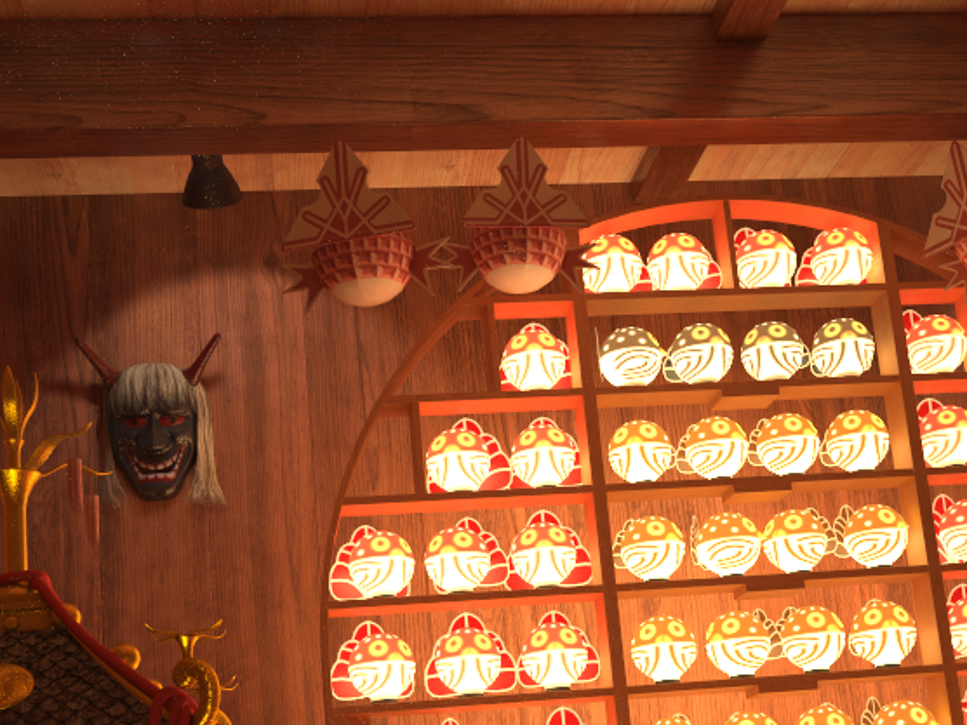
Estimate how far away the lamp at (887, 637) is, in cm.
337.5
